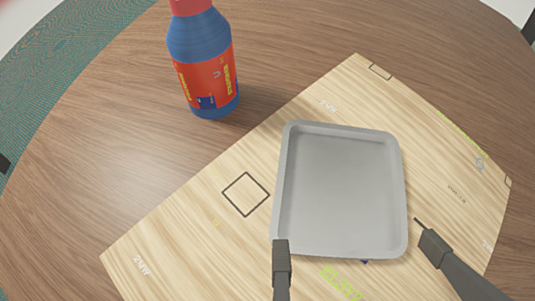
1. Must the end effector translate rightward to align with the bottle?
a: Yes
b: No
b
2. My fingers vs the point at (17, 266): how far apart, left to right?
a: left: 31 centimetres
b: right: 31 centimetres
a
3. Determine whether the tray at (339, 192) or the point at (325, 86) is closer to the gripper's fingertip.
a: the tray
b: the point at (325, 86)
a
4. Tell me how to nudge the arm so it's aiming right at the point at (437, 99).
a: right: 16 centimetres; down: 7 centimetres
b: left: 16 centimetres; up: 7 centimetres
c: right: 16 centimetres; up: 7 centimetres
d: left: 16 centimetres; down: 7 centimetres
c
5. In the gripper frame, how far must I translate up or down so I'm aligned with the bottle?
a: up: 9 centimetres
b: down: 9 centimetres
a
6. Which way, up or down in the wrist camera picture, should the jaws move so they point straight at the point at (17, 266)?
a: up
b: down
b
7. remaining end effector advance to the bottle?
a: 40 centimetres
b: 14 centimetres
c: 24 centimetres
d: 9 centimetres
d
